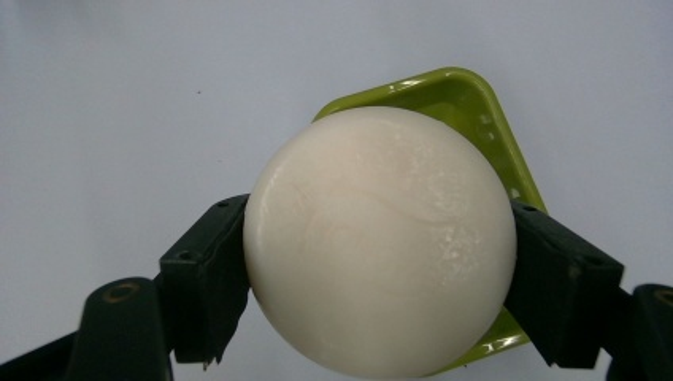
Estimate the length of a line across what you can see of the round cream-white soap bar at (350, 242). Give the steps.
Actual span ≈ 6.0 cm
Endpoints: (245, 242), (515, 242)
Span in pixels = 515 - 245 = 270 px
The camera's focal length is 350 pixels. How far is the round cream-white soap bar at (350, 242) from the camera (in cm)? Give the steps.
Distance = focal length * actual span / span in pixels = 350 * 6.0 / 270 = 7.8 cm
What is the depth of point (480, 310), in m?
0.073
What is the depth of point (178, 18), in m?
0.219
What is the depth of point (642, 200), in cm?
18.8
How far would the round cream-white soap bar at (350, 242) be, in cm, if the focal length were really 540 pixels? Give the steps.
Distance = focal length * actual span / span in pixels = 540 * 6.0 / 270 = 12.0 cm
